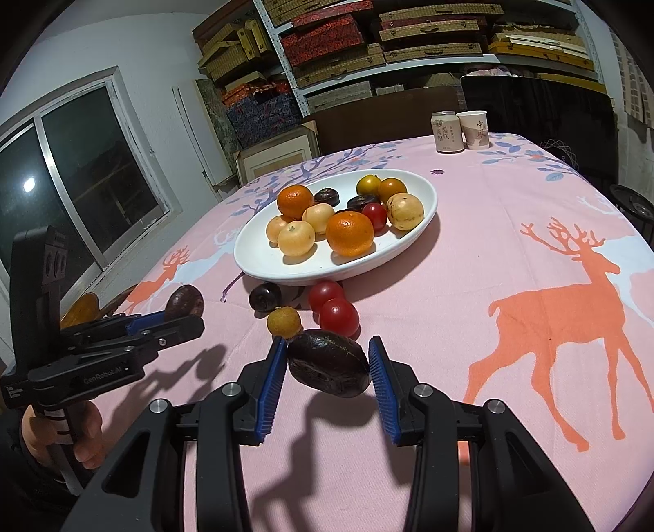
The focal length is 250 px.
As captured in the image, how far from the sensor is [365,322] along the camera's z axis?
0.195m

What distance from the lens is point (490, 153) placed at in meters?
0.386

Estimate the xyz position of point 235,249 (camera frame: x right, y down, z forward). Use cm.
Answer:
(-11.4, -3.6, 29.4)

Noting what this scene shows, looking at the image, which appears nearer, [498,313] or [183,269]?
[498,313]

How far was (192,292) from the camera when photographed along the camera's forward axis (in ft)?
0.579

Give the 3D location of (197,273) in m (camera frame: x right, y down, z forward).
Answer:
(-0.213, -0.010, 0.369)

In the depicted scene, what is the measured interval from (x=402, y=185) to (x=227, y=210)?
44.9cm

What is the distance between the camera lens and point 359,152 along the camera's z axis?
62.1 centimetres

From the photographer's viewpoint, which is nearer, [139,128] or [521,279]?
[521,279]

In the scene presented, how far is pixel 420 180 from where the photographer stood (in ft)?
0.945

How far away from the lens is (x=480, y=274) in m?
0.187

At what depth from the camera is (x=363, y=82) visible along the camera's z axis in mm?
1073

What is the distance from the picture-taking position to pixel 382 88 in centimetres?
108.0

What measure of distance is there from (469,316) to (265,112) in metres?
1.768

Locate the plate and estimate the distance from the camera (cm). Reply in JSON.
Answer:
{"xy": [417, 229], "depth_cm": 20.6}

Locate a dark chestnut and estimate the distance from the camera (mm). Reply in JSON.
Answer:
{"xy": [265, 296], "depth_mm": 230}

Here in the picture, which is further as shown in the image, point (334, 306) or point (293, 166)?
point (293, 166)

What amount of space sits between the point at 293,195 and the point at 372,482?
296 mm

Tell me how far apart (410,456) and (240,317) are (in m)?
0.205
